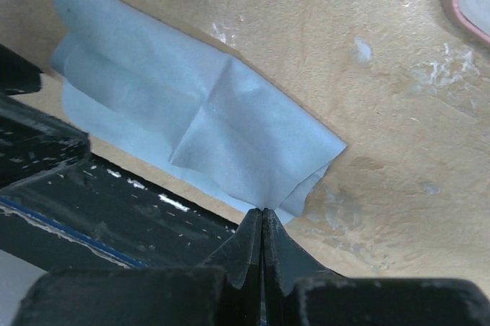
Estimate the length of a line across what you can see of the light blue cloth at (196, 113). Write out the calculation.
Real size ≈ 13.4 cm
Endpoints: (61, 43), (320, 177)
Size in pixels = √((320 − 61)² + (177 − 43)²) = 292 px
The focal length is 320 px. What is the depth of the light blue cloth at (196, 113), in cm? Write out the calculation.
Distance = focal length × real size / size in pixels = 320 × 13.4 / 292 = 14.7 cm
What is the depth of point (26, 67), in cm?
13.6
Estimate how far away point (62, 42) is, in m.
0.141
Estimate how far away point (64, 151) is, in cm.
11.6
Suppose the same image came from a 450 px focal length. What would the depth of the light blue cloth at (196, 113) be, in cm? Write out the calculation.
Distance = focal length × real size / size in pixels = 450 × 13.4 / 292 = 20.7 cm
